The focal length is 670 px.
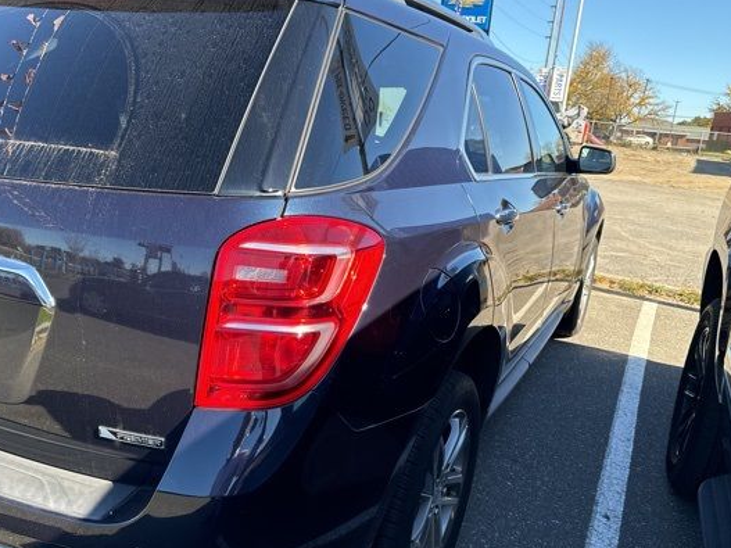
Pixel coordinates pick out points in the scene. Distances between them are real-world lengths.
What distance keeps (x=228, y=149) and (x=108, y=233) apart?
0.31m

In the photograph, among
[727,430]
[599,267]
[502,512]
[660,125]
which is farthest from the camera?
[660,125]

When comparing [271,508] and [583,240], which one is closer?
[271,508]

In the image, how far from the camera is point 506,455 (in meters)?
3.22

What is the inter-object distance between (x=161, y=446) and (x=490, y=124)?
5.98 ft

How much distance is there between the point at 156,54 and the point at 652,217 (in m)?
13.6

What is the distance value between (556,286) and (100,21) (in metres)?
2.64

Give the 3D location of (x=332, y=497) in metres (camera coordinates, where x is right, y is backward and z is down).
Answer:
(-0.08, -1.50, 0.51)

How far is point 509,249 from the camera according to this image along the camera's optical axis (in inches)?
97.6

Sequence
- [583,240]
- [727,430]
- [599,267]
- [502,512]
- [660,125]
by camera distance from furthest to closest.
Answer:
1. [660,125]
2. [599,267]
3. [583,240]
4. [502,512]
5. [727,430]

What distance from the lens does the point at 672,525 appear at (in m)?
2.79

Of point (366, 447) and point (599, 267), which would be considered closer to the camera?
point (366, 447)

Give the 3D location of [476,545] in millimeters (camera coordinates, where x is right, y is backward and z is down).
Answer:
(428, -2538, 1050)

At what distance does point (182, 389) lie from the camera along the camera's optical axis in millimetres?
1390

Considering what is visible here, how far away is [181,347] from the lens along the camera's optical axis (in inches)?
54.7

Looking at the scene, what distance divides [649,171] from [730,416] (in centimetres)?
2812

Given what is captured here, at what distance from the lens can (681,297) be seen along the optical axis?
658 cm

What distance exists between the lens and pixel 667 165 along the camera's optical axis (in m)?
31.1

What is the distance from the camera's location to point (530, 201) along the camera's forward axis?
2.86 m

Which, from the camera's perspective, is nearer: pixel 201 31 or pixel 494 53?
pixel 201 31

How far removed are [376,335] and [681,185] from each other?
24486 mm

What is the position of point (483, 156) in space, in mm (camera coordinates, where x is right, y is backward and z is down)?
(438, -2489, -437)

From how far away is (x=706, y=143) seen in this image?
49.0 m
